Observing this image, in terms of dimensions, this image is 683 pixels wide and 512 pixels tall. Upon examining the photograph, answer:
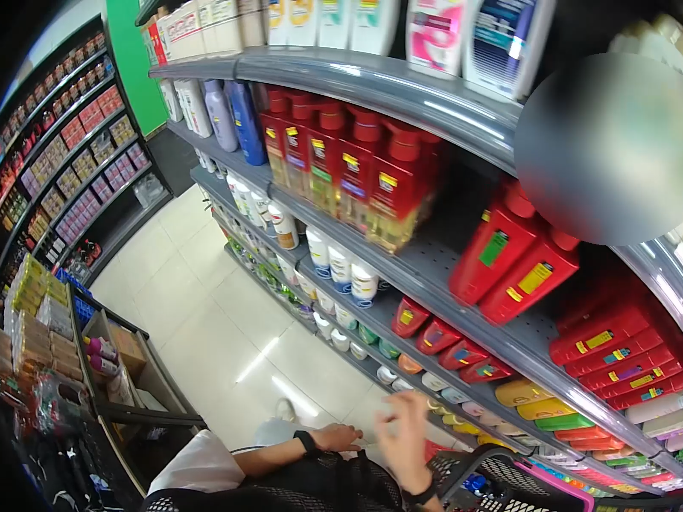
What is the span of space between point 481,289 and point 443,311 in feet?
0.303

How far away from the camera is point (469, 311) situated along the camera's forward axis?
14.36 inches

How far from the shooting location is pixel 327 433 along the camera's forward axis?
1.447ft

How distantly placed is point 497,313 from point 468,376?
355 millimetres

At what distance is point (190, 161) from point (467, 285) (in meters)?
1.572

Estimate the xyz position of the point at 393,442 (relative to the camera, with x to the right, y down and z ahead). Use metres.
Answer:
(0.064, 0.254, 0.285)

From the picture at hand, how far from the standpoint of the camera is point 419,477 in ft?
0.866

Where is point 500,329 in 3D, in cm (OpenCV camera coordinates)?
(24.7, 11.6, 34.4)

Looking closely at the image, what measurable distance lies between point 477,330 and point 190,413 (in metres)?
1.531

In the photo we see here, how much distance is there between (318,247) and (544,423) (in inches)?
31.30

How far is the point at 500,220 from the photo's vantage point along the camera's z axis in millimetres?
240

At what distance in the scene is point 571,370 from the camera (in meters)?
0.268

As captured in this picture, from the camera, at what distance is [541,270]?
0.737 feet

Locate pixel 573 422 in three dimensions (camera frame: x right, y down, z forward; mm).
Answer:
(543, 403, 337)

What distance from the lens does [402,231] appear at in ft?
1.331

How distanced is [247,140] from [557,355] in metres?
0.742

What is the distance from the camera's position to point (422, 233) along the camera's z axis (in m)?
0.455

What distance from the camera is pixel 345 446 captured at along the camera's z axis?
44.2 centimetres
